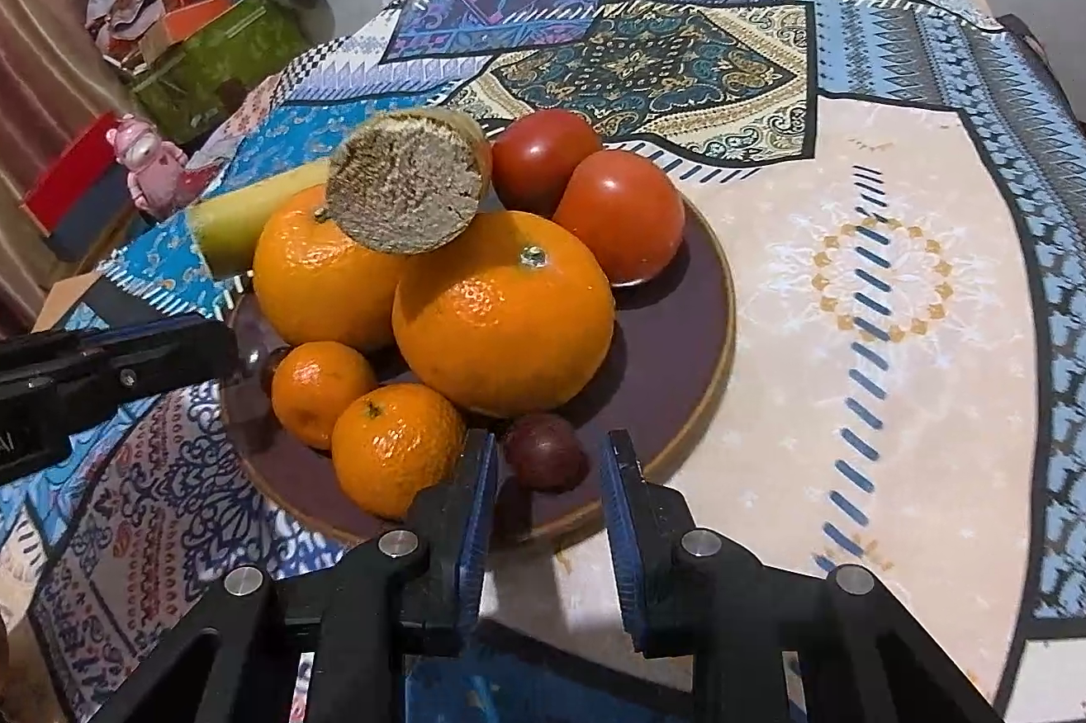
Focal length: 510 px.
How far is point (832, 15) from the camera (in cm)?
27.2
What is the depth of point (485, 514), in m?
0.093
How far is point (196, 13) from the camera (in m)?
0.981
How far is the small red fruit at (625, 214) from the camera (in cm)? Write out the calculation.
Physical size ≈ 4.5 cm
Edges: (579, 164), (669, 262)
Size in the image = √((669 − 579)² + (262 − 164)²) = 133 px
Distance = focal length × physical size / size in the image = 510 × 4.5 / 133 = 17.3 cm
